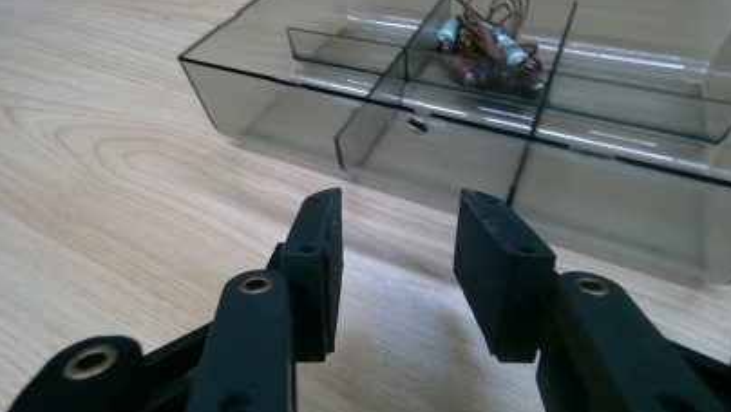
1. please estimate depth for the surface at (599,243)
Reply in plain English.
The depth is 124mm.
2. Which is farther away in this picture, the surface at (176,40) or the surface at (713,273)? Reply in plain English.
Looks like the surface at (176,40).
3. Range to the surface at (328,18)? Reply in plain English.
It's roughly 217mm from the lens.
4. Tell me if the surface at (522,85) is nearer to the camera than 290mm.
Yes.
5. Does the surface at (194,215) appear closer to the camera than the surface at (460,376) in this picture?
No.
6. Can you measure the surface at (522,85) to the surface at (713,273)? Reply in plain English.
100mm
